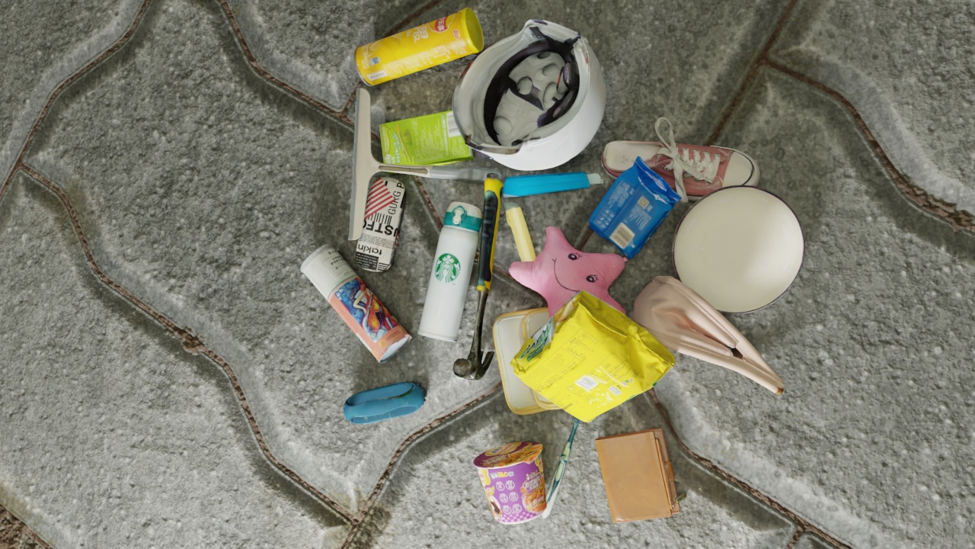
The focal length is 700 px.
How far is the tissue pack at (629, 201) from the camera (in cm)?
106.4
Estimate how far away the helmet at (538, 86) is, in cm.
108.7
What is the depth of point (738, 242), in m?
1.026
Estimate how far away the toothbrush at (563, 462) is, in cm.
110.9
